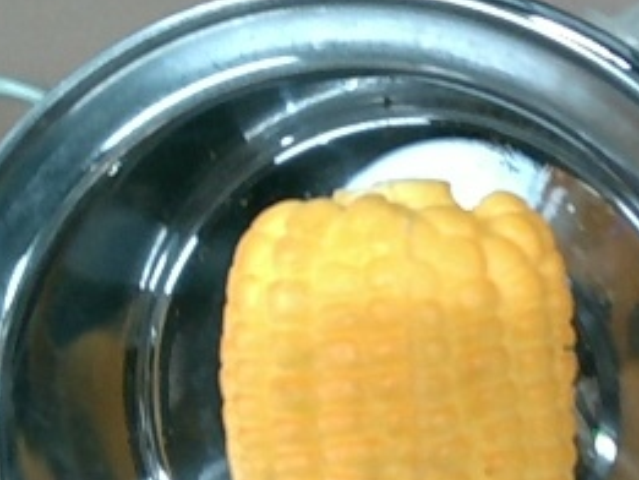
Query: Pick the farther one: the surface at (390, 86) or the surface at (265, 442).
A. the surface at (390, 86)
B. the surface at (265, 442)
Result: A. the surface at (390, 86)
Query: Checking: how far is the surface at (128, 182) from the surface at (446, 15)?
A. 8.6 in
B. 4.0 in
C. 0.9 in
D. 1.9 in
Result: B. 4.0 in
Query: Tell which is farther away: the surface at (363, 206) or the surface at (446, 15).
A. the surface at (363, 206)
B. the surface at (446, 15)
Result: B. the surface at (446, 15)
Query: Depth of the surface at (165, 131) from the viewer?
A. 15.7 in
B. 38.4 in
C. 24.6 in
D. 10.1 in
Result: D. 10.1 in
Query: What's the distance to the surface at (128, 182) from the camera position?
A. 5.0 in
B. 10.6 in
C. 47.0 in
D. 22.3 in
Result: B. 10.6 in
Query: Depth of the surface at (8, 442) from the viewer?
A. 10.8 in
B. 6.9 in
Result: A. 10.8 in
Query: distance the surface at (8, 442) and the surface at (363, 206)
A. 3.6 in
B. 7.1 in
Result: B. 7.1 in
